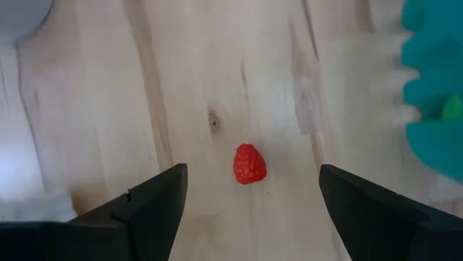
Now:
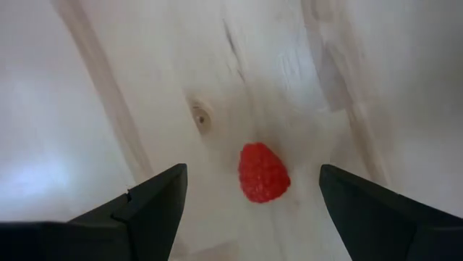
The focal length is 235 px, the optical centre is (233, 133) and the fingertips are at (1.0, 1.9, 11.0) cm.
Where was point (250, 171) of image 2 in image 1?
[241, 161]
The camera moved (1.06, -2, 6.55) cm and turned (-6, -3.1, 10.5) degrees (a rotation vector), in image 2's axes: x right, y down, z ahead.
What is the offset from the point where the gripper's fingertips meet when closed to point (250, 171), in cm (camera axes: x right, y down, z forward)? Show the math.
In image 1: (241, 161)
Lens distortion: small
With the camera's turn undone = (241, 161) rotated by (6, 3.1, -10.5) degrees = (256, 133)
Parallax in y = 133 − 171 = -38 px
Pixels from centre = 133 − 133 = 0 px
Depth = (focal length × move down − pixels from centre × move ahead) ÷ parallax = (235 × (-2) − 0 × 6.55) ÷ (-38) = (-470 − 0) ÷ (-38) = -470 ÷ (-38) = 12.4 cm
Right of the camera = (x − centre x) × depth ÷ focal length = (250 − 233) × 12.4 ÷ 235 = 0.9 cm
Down from the camera = (y − centre y) × depth ÷ focal length = (171 − 133) × 12.4 ÷ 235 = 2.0 cm
From the fingertips = (right, down, depth) − fingertips = (0.9, 2.0, 12.4) − (1.0, 1.9, 11.0) = (-0.1, 0.1, 1.4) cm
Is that point where the fingertips would close? maybe
